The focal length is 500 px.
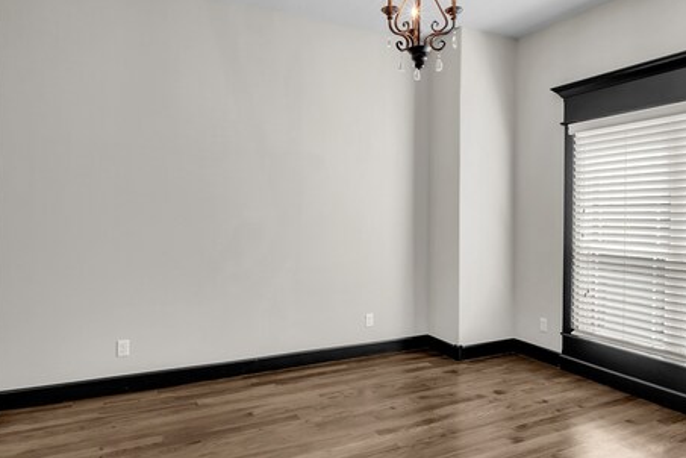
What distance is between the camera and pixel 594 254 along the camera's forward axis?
4.08m

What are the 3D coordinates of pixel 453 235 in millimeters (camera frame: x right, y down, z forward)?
(1016, 58, 4616)

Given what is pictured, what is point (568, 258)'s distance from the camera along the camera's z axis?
4274 mm

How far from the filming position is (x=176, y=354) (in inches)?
154

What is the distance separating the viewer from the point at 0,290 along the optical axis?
3386 millimetres

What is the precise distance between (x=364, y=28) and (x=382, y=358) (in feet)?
9.84

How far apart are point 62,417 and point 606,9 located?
4.89m

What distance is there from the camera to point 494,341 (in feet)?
15.7

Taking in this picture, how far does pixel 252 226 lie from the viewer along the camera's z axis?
4132 mm

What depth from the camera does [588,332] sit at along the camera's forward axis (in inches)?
163

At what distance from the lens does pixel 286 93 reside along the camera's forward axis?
13.8ft

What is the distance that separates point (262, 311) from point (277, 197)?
94cm

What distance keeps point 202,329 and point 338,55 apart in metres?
2.59

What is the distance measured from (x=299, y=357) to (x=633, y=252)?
9.15 feet

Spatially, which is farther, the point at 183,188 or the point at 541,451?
the point at 183,188

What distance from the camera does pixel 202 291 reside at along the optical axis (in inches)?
156

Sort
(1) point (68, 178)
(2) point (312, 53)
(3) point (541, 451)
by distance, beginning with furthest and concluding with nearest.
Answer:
(2) point (312, 53)
(1) point (68, 178)
(3) point (541, 451)

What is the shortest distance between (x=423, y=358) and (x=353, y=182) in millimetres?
1715

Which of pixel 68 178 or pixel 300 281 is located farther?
pixel 300 281

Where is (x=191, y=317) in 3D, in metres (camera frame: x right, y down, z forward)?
(-1.16, 0.67, 3.95)

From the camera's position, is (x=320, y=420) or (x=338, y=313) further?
(x=338, y=313)

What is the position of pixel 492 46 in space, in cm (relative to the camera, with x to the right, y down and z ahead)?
(142, -172, 464)

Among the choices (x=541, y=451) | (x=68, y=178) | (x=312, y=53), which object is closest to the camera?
(x=541, y=451)
